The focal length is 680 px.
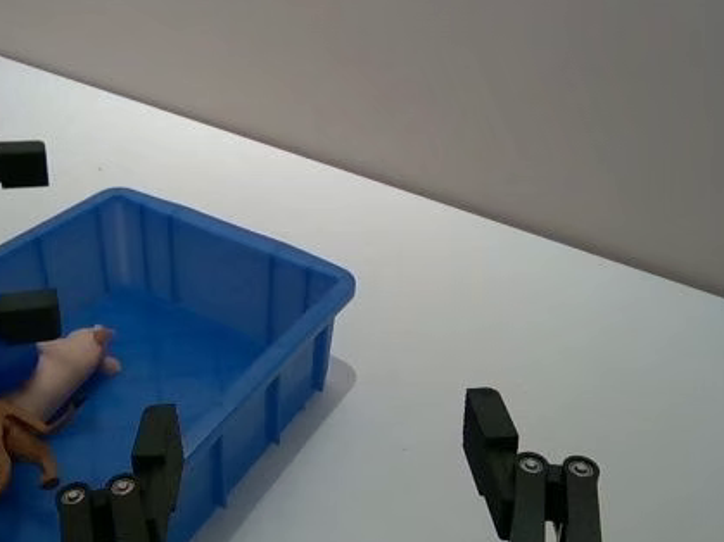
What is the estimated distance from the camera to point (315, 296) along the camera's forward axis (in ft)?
1.255

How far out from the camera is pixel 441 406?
1.315 feet

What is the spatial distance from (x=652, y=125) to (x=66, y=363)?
1.379 feet

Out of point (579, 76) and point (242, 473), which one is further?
point (579, 76)

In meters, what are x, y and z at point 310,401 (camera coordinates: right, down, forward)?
(-0.030, 0.074, 0.391)

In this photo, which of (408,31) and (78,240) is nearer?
(78,240)

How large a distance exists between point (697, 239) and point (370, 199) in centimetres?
25.1

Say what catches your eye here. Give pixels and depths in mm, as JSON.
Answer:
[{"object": "pig", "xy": [61, 368], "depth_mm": 347}, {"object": "box", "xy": [291, 285], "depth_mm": 387}]

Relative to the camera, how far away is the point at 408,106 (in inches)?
22.72

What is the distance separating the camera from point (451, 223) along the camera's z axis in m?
0.569

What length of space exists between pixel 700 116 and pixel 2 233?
1.680ft

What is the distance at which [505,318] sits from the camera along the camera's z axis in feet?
1.560

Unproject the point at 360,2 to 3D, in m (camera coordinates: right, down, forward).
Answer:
(-0.002, -0.221, 0.551)

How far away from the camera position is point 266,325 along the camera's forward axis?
41.1 cm

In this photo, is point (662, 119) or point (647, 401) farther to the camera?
point (662, 119)

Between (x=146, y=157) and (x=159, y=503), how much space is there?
0.516 m

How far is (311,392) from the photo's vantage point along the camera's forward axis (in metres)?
0.390

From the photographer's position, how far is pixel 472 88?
545 millimetres
